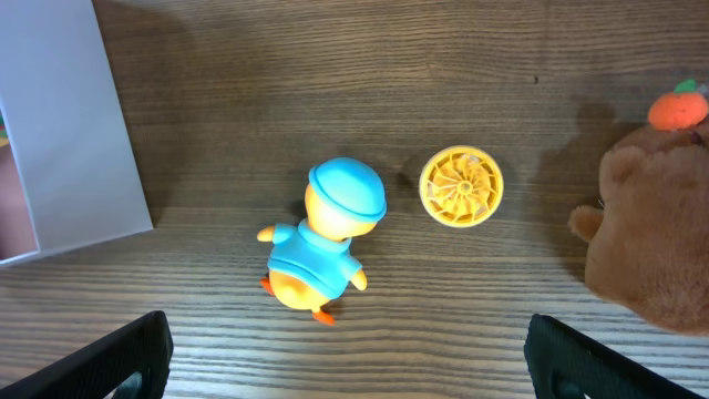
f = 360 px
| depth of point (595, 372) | 69 mm |
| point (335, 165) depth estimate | 216 mm |
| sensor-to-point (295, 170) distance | 263 mm |
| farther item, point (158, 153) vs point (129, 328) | Point (158, 153) |
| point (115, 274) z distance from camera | 289 mm |
